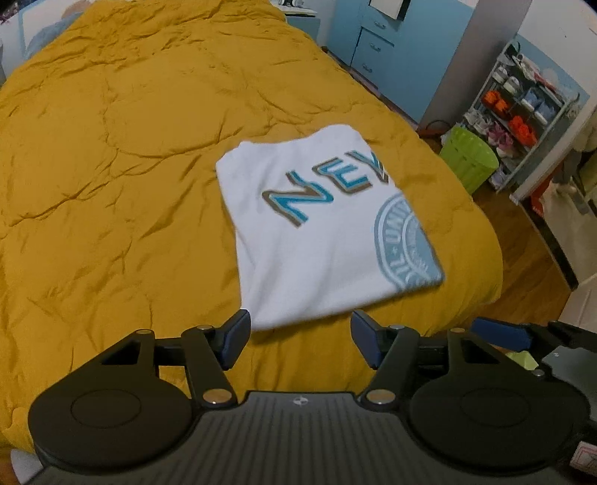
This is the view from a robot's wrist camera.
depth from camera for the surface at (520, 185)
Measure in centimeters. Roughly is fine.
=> 147 cm.
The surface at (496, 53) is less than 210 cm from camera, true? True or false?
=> True.
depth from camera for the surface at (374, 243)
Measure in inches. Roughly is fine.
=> 15 in.
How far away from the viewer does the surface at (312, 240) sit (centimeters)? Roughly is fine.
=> 38 cm.
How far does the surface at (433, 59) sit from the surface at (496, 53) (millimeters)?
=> 468 mm.
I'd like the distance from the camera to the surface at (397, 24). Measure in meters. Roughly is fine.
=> 1.32 m.
